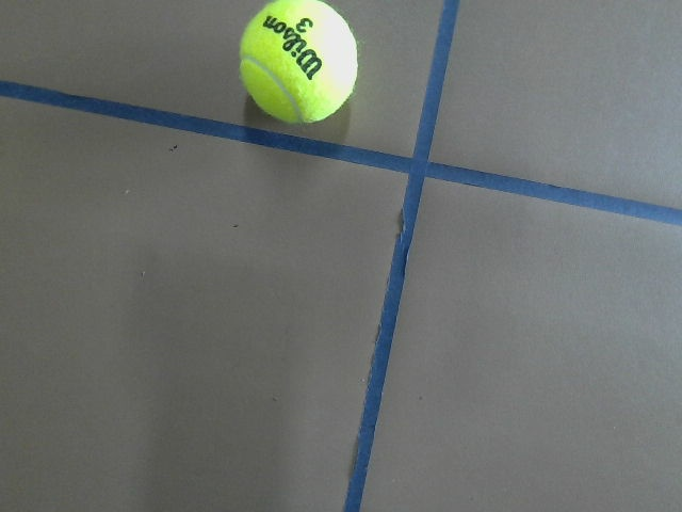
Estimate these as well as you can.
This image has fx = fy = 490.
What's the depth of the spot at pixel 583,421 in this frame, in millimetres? 320
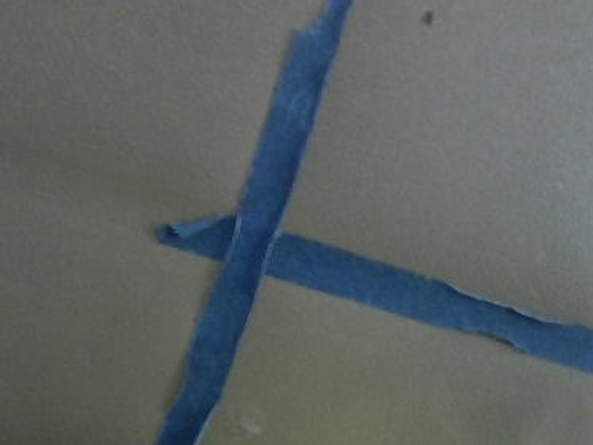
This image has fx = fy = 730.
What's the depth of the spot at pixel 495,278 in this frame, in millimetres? 165
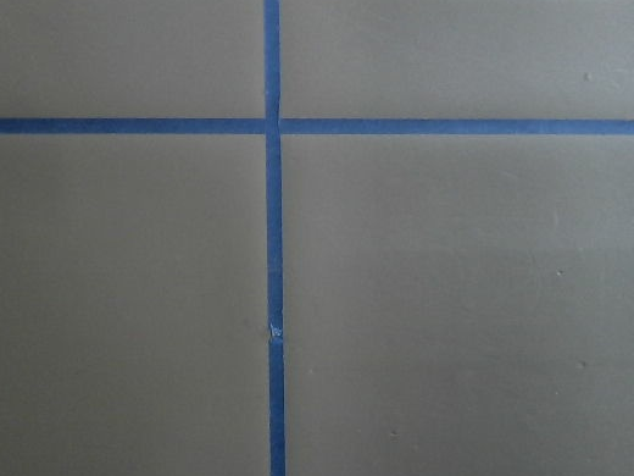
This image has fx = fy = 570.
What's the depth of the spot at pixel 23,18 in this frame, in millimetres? 353
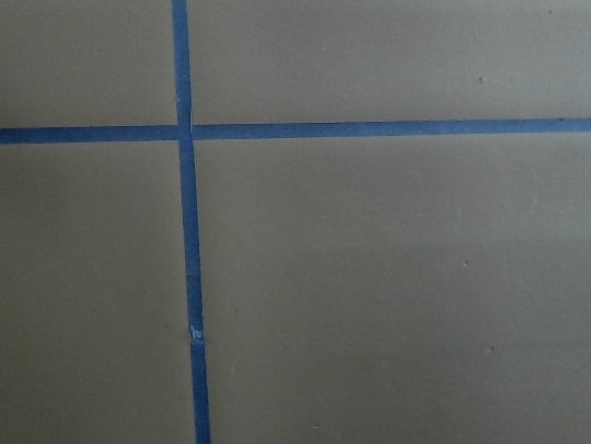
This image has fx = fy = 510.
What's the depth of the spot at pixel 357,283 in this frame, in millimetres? 347
